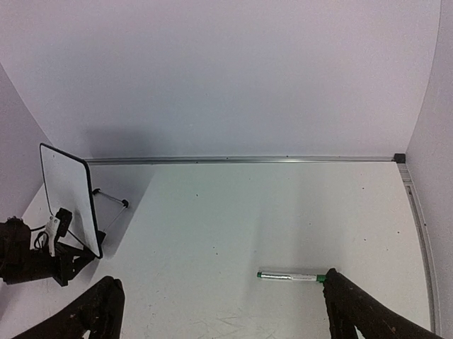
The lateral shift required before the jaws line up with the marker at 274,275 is 8.7 cm right.
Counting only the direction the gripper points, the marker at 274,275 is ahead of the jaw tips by 19.7 cm.
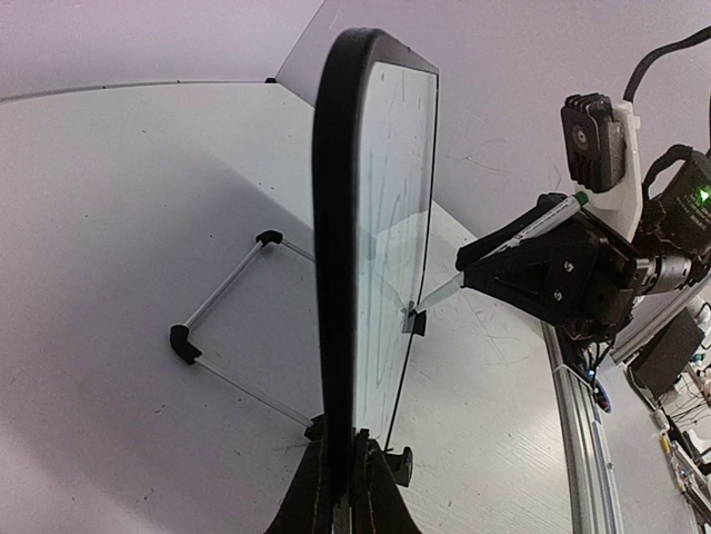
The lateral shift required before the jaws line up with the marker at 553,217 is 12.6 cm right.
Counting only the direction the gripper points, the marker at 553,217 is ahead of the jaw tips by 13.5 cm.
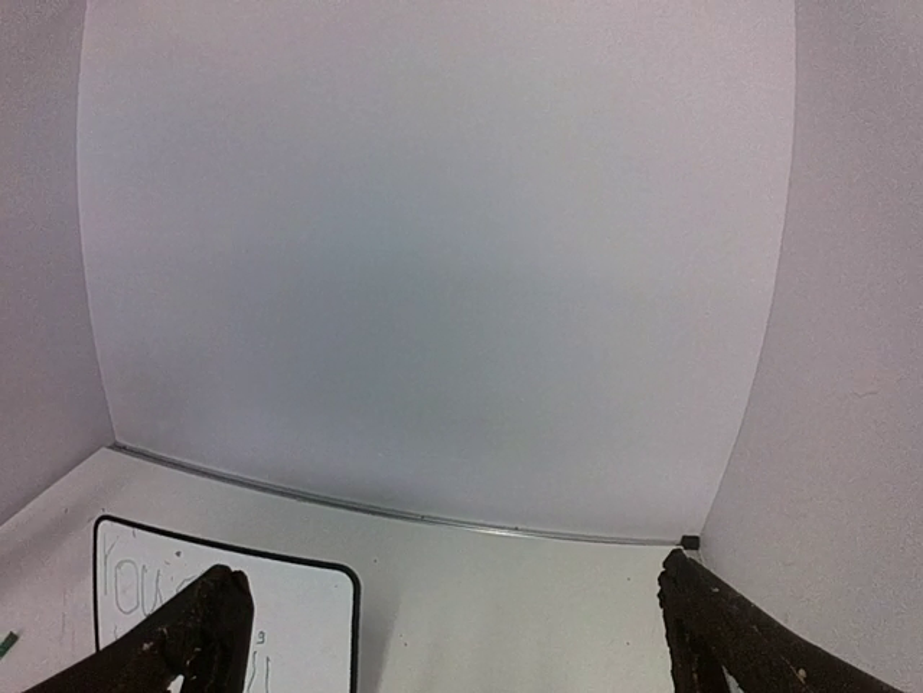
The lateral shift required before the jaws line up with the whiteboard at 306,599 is 12.9 cm left.
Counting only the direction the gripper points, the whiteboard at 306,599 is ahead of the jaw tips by 18.7 cm.
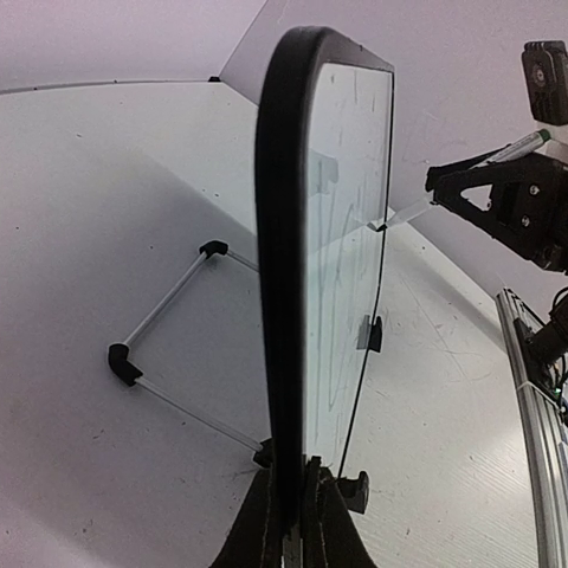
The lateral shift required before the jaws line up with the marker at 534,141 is 15.4 cm right.
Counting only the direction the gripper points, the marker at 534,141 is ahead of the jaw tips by 17.6 cm.
